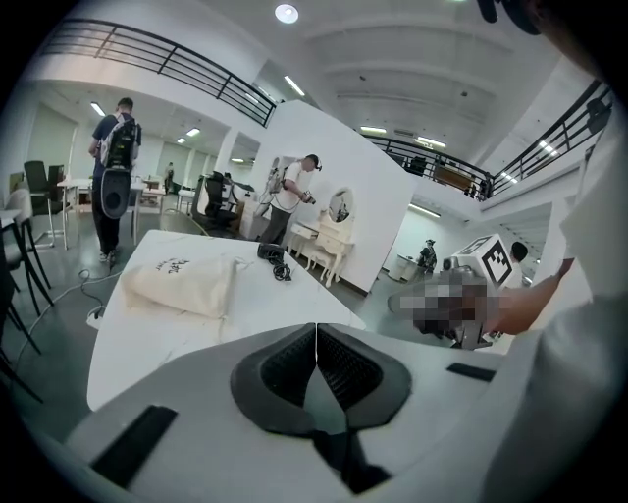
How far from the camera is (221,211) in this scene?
2.488 metres

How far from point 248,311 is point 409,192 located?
2.667 meters

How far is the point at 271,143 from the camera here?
330.3 centimetres

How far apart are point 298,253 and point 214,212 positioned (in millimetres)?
1764

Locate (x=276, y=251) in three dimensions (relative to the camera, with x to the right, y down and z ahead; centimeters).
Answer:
(-18.4, 0.1, 67.9)

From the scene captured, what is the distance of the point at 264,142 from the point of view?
341.6 cm

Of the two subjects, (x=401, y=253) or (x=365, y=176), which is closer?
(x=365, y=176)

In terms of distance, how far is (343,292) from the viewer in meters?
2.391

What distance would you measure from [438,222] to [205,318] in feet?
18.196

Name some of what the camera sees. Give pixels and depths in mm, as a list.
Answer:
- bag (186, 284): 261 mm
- dryer (273, 254): 669 mm

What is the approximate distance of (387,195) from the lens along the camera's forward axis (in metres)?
2.246

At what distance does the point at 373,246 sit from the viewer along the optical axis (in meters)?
2.405

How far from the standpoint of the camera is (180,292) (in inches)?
9.69

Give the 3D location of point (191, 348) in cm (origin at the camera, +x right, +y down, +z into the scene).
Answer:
(-23.5, 18.6, 20.2)

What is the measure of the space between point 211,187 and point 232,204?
541mm

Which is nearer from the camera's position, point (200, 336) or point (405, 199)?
point (200, 336)

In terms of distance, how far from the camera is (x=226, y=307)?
0.320m

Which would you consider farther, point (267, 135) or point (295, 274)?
point (267, 135)
